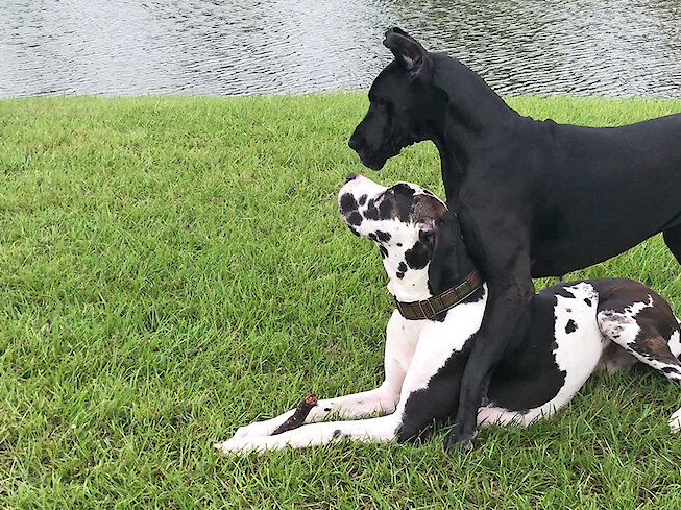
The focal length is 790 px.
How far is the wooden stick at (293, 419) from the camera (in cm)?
299.2
